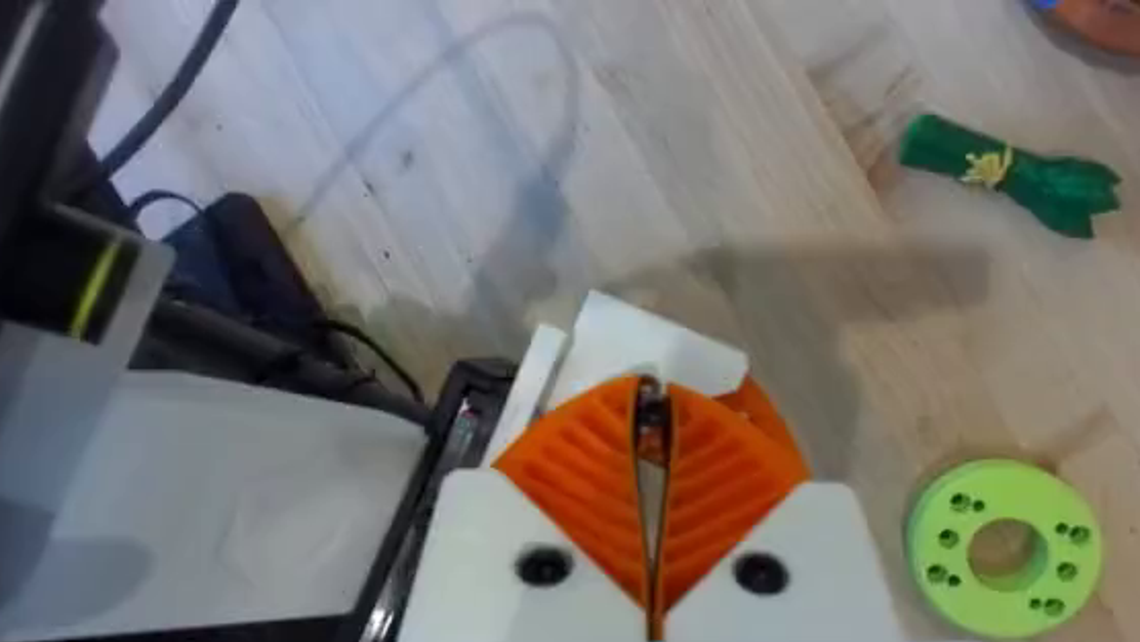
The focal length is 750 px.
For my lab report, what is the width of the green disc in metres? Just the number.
0.091

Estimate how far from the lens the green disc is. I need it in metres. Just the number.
0.373

